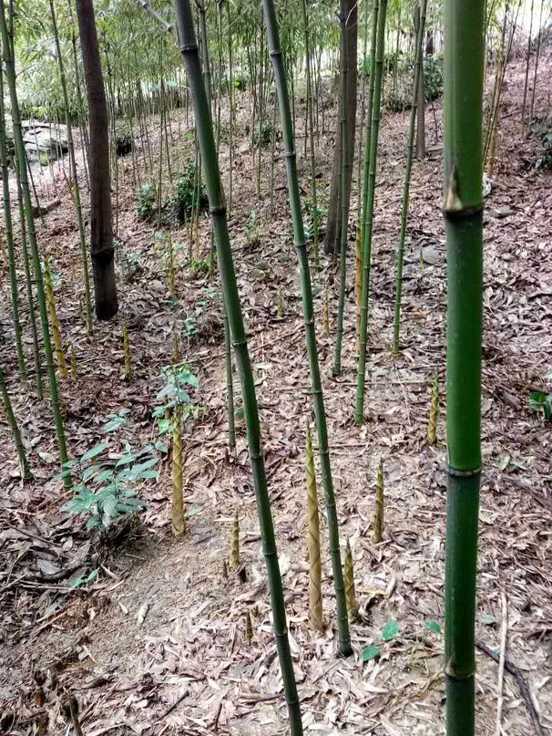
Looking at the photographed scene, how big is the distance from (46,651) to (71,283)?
12.3 feet

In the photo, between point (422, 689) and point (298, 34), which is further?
point (298, 34)

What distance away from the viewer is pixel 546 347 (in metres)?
3.43

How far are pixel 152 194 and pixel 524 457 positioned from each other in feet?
18.3

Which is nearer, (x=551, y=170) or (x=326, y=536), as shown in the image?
(x=326, y=536)

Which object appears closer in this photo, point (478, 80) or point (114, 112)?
point (478, 80)

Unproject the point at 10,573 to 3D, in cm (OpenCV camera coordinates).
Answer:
(-103, 79, 212)

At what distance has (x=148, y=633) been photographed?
6.03ft

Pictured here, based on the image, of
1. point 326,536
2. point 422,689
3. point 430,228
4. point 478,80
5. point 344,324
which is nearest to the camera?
point 478,80

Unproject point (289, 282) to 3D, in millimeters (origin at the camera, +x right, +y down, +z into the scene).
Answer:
(96, -651, 4349)

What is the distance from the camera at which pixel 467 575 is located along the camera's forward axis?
60cm

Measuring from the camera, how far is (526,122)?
24.0 ft

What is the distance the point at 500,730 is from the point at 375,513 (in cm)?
78

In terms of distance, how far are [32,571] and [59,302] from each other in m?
2.91

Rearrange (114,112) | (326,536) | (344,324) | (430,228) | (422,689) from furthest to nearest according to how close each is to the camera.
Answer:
1. (114,112)
2. (430,228)
3. (344,324)
4. (326,536)
5. (422,689)

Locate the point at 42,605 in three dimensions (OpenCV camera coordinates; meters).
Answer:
(-0.86, 0.87, 2.02)

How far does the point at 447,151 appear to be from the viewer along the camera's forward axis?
0.48 metres

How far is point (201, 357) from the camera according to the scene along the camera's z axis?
3690mm

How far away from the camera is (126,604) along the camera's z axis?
1976 millimetres

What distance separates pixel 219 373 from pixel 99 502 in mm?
1397

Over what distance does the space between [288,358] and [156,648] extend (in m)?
1.98

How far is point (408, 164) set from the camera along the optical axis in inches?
113

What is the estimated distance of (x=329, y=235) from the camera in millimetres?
4278
